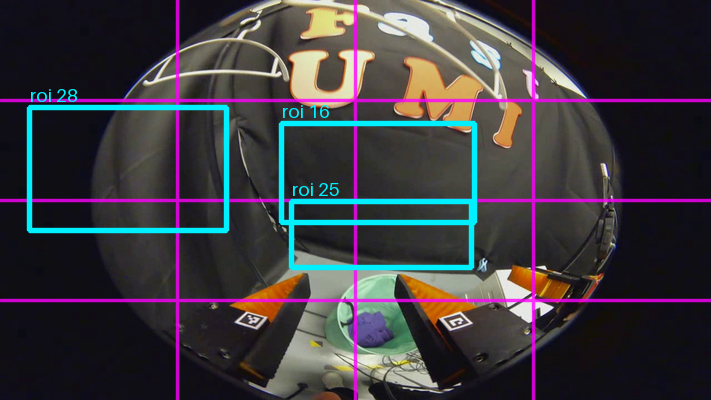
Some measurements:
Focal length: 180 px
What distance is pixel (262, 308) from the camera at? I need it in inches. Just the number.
3
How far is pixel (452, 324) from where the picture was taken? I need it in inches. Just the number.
2
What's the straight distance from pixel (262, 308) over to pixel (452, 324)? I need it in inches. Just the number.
4
